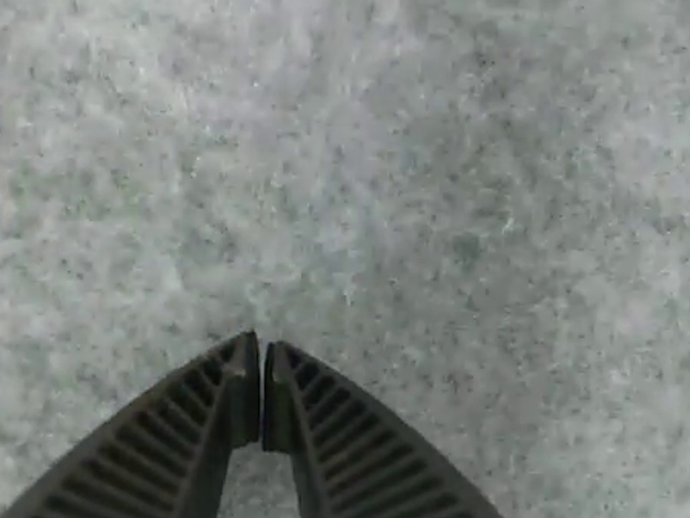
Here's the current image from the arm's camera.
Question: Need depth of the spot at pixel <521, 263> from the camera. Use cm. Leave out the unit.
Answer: 15.9

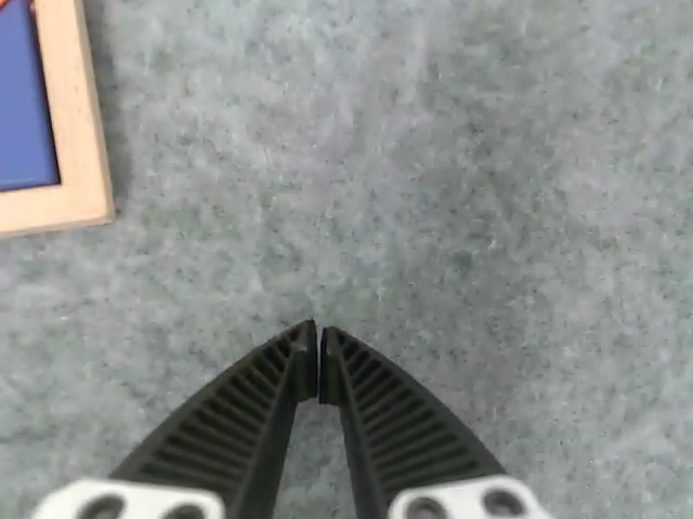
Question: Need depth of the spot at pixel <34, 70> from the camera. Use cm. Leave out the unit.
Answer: 12.6

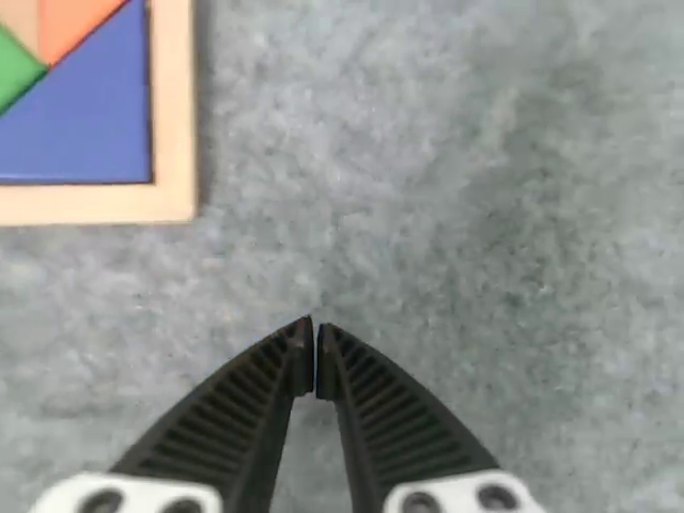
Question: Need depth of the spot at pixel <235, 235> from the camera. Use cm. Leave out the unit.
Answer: 14.6

